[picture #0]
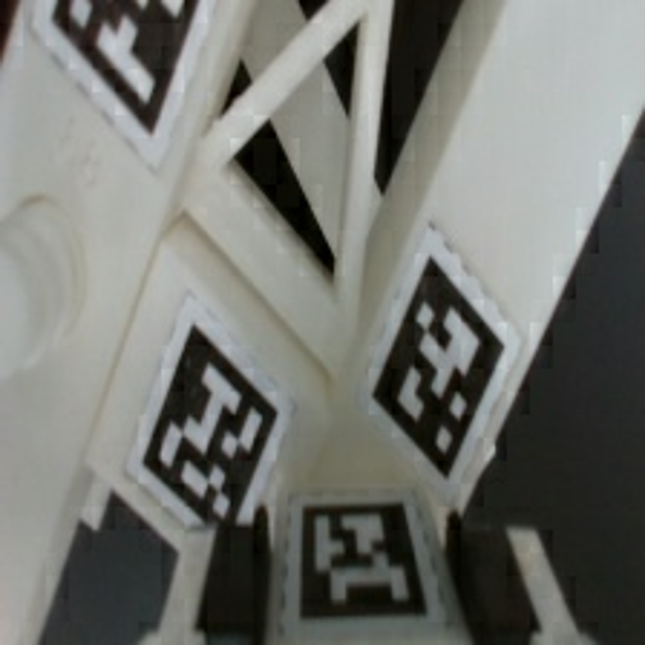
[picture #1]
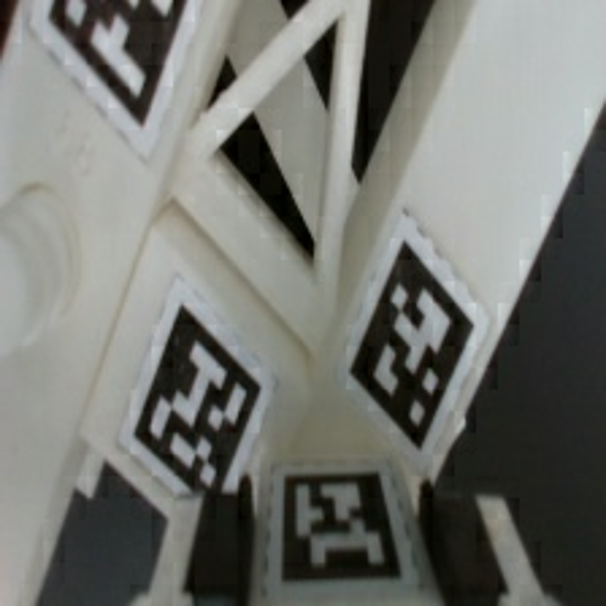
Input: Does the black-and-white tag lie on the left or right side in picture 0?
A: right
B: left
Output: B
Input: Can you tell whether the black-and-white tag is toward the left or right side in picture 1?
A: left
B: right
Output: A
